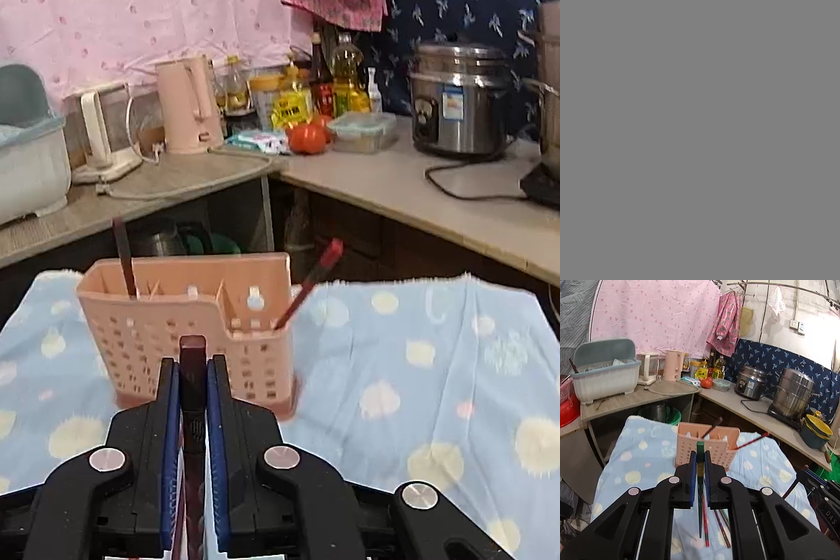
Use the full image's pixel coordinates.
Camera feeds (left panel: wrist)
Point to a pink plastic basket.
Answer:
(183, 326)

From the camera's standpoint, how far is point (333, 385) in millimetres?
446

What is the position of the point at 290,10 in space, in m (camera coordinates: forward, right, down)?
(1.233, 0.071, -0.850)

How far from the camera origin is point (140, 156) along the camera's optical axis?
1.039 meters

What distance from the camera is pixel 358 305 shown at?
0.545 metres

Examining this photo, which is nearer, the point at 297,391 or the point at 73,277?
the point at 297,391

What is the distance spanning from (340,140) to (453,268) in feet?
1.455

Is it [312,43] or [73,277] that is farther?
[312,43]

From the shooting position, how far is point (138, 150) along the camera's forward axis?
1.009 metres

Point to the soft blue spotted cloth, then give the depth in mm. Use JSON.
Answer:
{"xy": [443, 427], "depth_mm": 378}

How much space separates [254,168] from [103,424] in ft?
2.108

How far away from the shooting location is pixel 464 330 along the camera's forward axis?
18.96 inches

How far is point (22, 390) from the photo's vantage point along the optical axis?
45.2cm

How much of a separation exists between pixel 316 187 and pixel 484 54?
50.0 centimetres

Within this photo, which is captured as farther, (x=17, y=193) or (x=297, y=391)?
(x=17, y=193)

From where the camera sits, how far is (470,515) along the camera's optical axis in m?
0.295

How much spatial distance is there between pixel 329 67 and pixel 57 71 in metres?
0.766

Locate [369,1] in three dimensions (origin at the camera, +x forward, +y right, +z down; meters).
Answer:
(1.154, 0.315, -0.835)

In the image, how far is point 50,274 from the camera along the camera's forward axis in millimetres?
656

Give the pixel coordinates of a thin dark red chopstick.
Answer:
[193,534]
